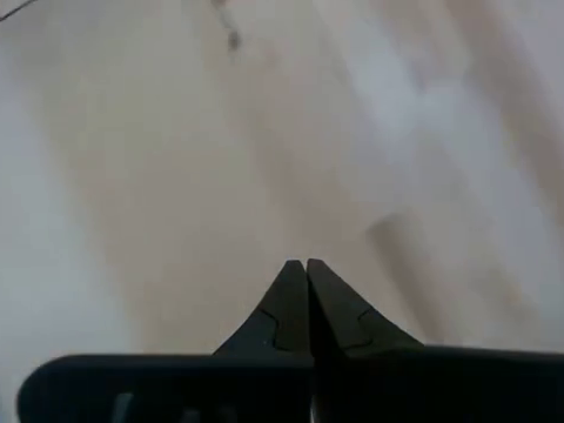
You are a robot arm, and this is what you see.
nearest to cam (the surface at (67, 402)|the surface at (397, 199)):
The surface at (67, 402)
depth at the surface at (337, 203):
32.6 centimeters
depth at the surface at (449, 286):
31.9 centimeters
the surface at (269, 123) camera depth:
32.9 centimeters
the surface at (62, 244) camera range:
35.8 centimeters
